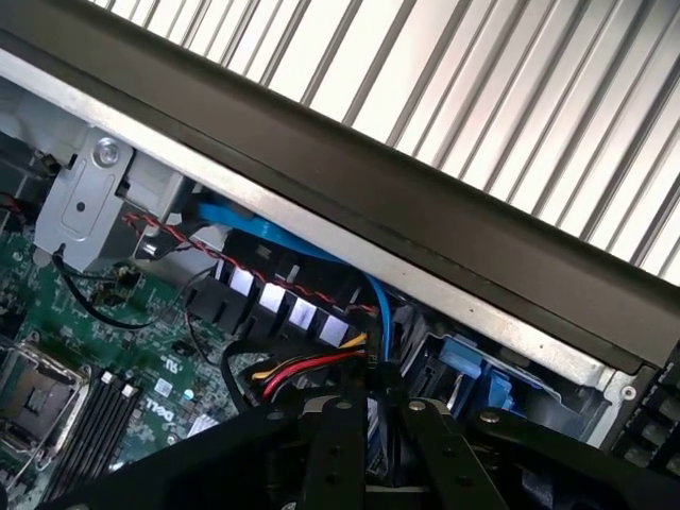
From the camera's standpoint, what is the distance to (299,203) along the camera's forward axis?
168 mm

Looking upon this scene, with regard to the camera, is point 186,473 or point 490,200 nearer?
point 186,473

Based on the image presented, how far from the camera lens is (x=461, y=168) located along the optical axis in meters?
0.33

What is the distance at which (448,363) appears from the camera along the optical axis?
6.61 inches

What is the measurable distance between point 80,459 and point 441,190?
37.6cm

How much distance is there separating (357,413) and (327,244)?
7.9 cm

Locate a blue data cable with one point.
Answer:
[320, 255]

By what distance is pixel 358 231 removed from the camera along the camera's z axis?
0.537 ft

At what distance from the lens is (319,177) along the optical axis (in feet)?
0.54

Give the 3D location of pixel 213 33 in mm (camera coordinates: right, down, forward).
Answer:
(-109, -195, 356)

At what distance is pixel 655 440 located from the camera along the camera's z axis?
272 mm

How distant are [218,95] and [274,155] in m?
0.04

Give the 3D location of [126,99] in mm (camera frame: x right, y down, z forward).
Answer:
(-92, -69, 179)

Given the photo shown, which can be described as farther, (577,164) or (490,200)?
(577,164)

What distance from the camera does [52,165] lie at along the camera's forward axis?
0.845 feet

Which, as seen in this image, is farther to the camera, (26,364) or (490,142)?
(26,364)

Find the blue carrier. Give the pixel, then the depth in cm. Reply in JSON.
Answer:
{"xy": [466, 366], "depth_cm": 16.5}

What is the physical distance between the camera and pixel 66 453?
13.87 inches

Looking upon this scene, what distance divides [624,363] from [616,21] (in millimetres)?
286
